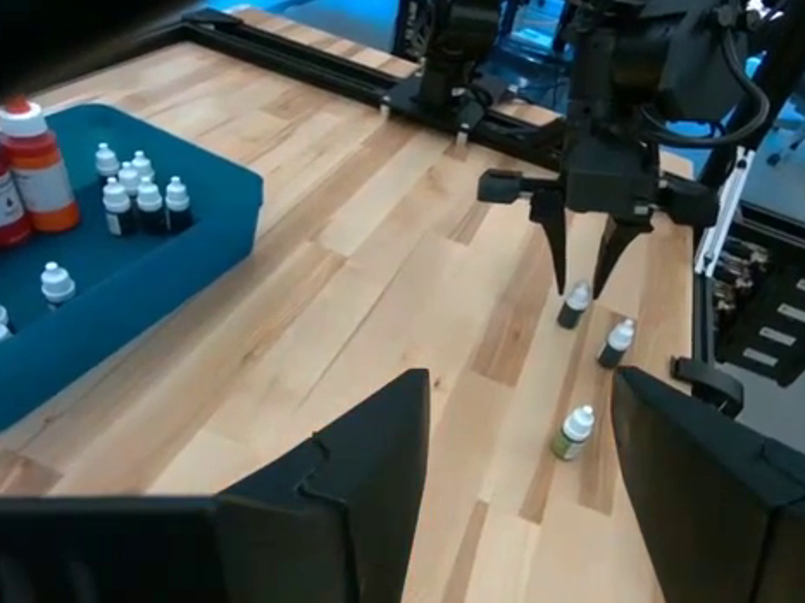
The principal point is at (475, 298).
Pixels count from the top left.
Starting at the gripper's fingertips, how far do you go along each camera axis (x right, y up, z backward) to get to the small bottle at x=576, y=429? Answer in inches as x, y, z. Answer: (2.3, -2.7, -10.4)
